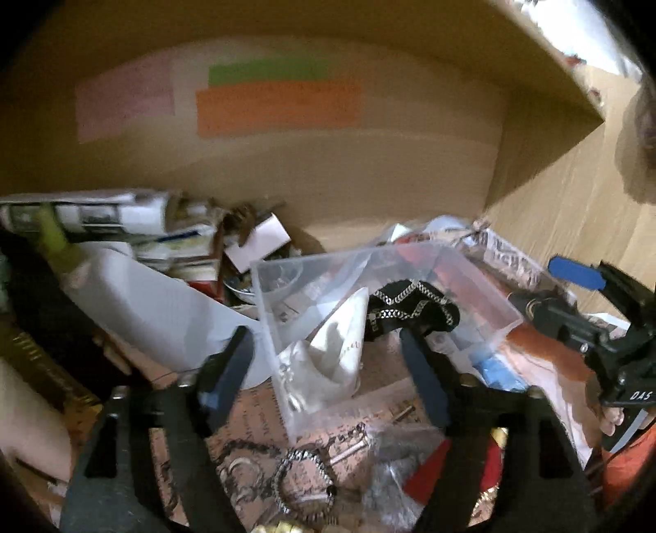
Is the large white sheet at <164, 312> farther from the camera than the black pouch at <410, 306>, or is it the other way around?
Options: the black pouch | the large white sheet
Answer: the black pouch
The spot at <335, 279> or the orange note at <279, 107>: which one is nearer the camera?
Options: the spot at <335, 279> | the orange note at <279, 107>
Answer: the orange note at <279, 107>
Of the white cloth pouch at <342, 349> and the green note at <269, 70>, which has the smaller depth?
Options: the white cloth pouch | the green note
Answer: the white cloth pouch
